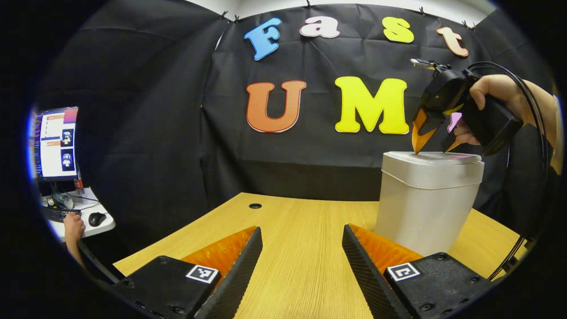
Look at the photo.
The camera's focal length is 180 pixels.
The spot at (391, 132) from the spot at (339, 236), distance (mm)? Reply in plain English.
About 530 millimeters.

The spot at (404, 163) from the spot at (302, 157), distance (mm)? Reply in plain English.
About 510 millimeters.

The spot at (229, 209) from the spot at (295, 27), distance (mm)? Reply in plain English.
About 1064 millimeters.

What's the distance to the spot at (229, 209) from the camera position (mm)? Reply in plain English.
Looks like 639 millimeters.

Okay, the spot at (295, 27) versus the spot at (404, 163): which one's closer to the camera? Reply in plain English.
It looks like the spot at (404, 163) is nearer.

